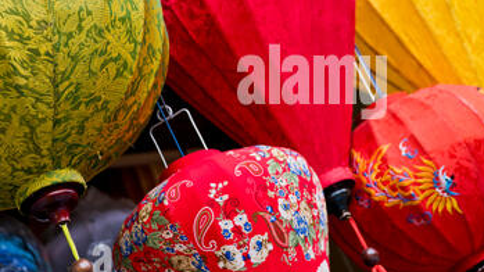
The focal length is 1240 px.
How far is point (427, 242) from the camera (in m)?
1.517
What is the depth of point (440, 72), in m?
1.646
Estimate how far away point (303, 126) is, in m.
1.488
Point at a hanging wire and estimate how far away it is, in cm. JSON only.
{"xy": [165, 120], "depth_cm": 156.3}
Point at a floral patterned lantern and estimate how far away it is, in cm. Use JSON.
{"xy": [228, 226], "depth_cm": 129.7}
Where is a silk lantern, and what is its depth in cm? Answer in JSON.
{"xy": [265, 34], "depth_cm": 145.5}
